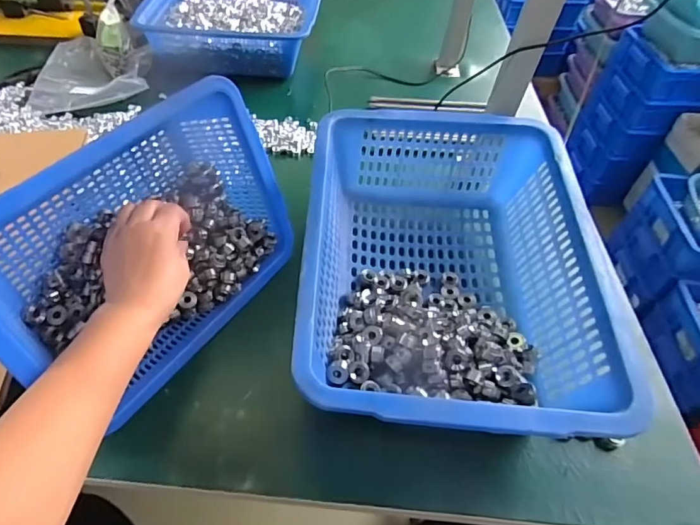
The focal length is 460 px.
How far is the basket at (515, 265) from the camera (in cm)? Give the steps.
Edge pixels: (291, 374), (648, 374)
True size ≈ 36.5 cm
Apparent size = 648 - 291 = 357 px
Distance from the camera = focal length * true size / apparent size = 460 * 36.5 / 357 = 47.0 cm
